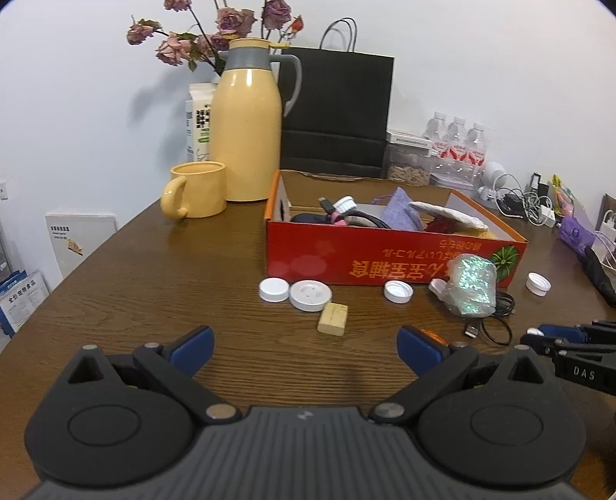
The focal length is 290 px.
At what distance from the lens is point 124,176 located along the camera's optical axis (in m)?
0.756

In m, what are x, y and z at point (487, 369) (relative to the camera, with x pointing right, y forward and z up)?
(0.063, 0.079, -0.039)

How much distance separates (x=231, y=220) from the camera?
0.445m

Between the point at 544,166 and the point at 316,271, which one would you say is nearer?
the point at 316,271

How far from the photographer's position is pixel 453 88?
611 mm

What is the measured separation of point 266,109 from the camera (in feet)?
1.501

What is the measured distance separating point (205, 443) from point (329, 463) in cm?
2.5

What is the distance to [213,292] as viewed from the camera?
0.926 ft

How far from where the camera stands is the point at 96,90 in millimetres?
611

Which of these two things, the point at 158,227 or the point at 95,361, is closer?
the point at 95,361

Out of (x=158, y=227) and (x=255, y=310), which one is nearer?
(x=255, y=310)

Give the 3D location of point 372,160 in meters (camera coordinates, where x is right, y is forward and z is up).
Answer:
(0.150, 0.614, 0.217)

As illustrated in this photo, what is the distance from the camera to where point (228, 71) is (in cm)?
42.4

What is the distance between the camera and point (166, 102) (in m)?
0.654

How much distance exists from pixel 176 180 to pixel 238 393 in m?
0.329

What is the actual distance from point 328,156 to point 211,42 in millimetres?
362

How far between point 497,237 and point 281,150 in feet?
1.570
